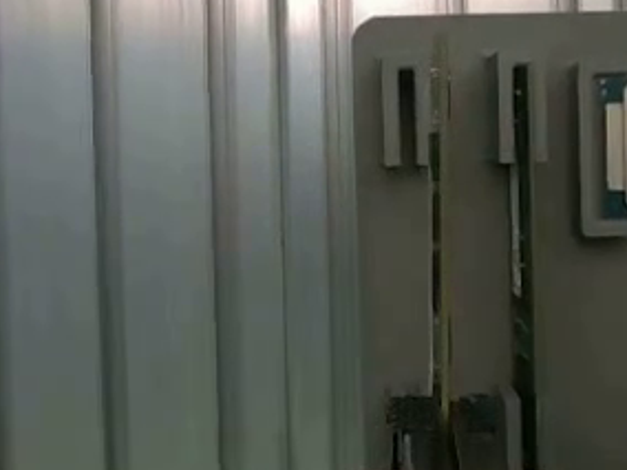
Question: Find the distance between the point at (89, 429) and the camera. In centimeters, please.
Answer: ~31.5 centimetres

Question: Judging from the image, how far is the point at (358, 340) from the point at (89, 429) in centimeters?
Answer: ~9.8 centimetres

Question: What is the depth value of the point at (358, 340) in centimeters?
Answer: ~30.5 centimetres

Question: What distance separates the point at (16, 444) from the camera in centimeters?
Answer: ~31.7 centimetres

